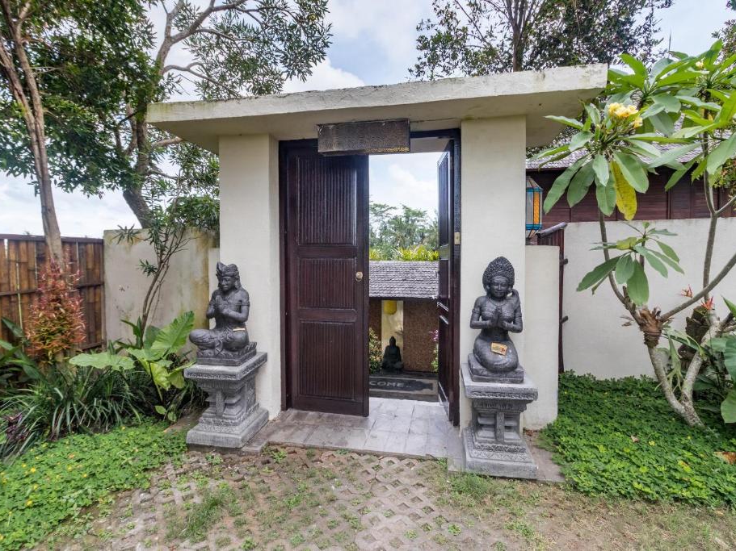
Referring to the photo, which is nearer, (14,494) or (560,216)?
(14,494)

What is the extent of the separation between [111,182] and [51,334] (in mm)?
1755

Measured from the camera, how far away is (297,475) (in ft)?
8.07

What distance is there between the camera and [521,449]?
2444 millimetres

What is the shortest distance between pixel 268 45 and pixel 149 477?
5548mm

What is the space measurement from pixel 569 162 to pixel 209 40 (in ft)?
21.5

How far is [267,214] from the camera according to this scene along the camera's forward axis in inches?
121

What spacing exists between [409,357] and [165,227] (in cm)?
599

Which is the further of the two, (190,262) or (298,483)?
(190,262)

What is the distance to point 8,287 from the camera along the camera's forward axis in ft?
11.0

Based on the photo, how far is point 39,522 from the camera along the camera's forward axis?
1.98 m

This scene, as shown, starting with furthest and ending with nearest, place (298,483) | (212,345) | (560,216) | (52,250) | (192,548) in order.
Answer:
(560,216) > (52,250) > (212,345) > (298,483) > (192,548)

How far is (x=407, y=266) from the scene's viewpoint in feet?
30.2

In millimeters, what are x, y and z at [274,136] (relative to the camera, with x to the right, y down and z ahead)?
(-893, -1325, 3167)

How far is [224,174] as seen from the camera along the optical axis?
314 cm

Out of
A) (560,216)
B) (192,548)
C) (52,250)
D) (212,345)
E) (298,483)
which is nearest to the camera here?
(192,548)

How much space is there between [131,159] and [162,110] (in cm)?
208

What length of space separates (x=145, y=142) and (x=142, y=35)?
1.29 meters

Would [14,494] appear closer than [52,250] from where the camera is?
Yes

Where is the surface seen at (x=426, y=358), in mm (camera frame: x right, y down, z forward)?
(1406, 2012, 7959)

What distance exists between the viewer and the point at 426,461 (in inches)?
104

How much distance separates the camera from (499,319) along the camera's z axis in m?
2.51

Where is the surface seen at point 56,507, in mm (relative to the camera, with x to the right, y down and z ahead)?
(-1946, 1453, 2087)
